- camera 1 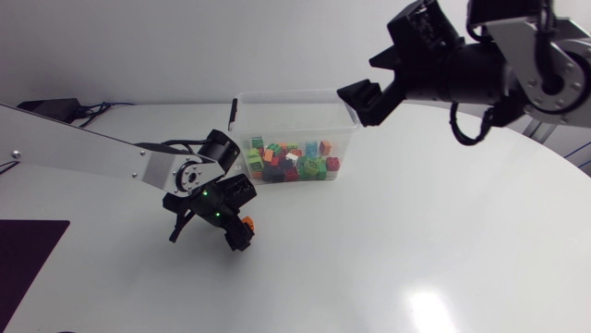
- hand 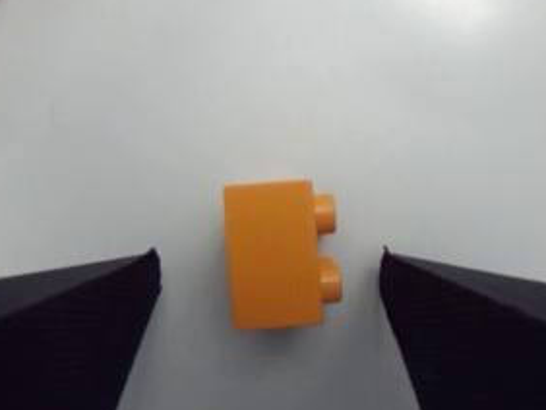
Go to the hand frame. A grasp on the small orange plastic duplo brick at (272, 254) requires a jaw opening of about 19 millimetres.
